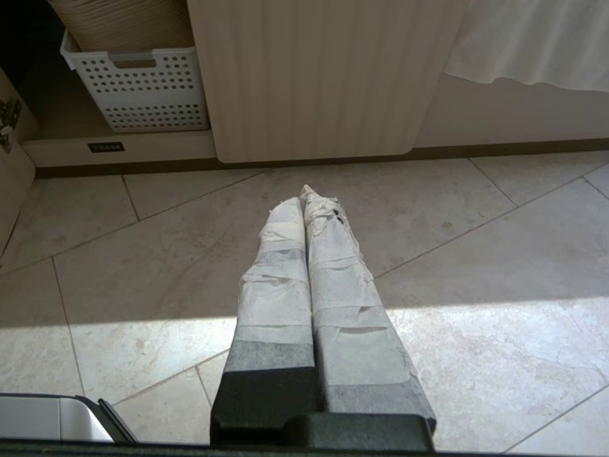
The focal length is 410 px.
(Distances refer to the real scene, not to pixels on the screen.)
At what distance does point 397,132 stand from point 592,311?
48.4 cm

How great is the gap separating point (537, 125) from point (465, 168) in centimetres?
15.8

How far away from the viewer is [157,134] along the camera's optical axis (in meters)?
0.83

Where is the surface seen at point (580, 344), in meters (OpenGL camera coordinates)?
(0.475, -0.201, -0.745)

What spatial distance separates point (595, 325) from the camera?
76.7 centimetres

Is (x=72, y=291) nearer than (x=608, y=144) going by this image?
Yes

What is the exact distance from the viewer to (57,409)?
41.4cm

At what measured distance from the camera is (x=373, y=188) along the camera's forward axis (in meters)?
0.91

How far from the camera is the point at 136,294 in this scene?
758mm

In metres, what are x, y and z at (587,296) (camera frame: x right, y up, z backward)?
(0.521, -0.125, -0.797)

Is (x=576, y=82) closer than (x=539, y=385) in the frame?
No

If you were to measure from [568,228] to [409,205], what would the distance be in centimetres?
31.8

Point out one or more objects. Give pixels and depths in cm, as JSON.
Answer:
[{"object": "tiled floor", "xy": [465, 253], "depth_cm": 83.3}]

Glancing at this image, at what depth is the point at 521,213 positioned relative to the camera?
89.0cm

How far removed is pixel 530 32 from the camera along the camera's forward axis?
687 millimetres

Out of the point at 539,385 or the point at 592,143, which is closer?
the point at 539,385

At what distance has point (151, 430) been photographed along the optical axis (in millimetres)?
632

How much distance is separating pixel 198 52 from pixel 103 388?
57.5cm
